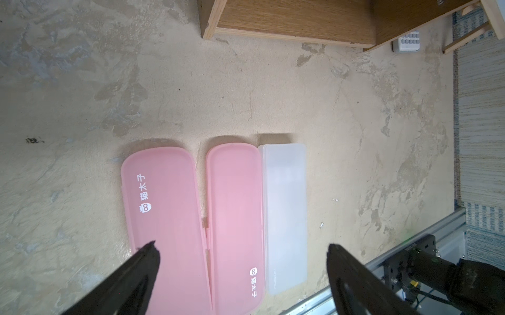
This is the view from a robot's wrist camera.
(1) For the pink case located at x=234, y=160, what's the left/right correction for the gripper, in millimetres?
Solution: Left: 15 millimetres
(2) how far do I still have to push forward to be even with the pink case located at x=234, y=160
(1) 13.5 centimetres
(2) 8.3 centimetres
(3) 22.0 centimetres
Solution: 1
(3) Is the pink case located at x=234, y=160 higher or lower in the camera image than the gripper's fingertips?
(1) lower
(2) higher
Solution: 2
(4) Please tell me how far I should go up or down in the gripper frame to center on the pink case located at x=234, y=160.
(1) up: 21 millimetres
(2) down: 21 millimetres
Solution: 2
